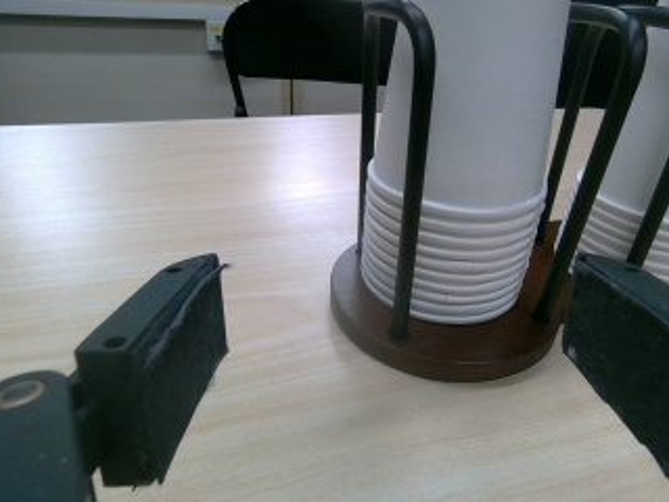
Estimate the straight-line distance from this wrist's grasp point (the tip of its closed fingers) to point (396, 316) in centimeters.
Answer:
6.9

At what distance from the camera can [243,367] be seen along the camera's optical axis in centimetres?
18.2

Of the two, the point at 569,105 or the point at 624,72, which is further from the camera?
the point at 569,105

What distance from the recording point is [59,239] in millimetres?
262

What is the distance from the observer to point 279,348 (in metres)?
0.191

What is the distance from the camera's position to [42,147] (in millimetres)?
395

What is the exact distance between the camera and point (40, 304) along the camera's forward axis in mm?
212

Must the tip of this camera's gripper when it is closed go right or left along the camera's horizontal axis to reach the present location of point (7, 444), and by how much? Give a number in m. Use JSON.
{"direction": "left", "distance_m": 0.051}

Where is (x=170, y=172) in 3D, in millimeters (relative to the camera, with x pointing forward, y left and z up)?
(356, 128, 61)

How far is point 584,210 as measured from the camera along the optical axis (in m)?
0.163

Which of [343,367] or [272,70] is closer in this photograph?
[343,367]

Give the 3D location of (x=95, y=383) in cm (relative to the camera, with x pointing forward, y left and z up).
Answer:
(6.4, 3.4, -1.9)

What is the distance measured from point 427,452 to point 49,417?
0.124 metres

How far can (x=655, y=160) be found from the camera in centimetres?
17.8

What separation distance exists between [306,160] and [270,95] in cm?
120.8

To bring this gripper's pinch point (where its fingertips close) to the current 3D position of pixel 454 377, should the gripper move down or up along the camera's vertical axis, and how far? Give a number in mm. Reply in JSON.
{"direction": "down", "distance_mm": 43}

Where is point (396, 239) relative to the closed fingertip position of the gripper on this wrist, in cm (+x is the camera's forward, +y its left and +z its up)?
(6.8, -1.1, 1.1)

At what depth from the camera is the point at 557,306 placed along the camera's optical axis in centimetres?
20.0

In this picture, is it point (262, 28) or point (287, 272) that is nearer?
point (287, 272)

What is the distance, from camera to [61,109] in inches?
53.68

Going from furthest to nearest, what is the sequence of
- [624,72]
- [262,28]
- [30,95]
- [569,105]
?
[30,95], [262,28], [569,105], [624,72]

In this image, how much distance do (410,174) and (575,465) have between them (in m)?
0.111

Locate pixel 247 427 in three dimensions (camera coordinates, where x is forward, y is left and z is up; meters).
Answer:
(0.158, 0.030, -0.061)

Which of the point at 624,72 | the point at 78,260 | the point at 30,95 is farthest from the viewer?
the point at 30,95

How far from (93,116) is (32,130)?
110.1 cm

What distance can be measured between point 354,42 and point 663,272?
85.2 cm

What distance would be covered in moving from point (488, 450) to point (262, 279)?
13.3 cm
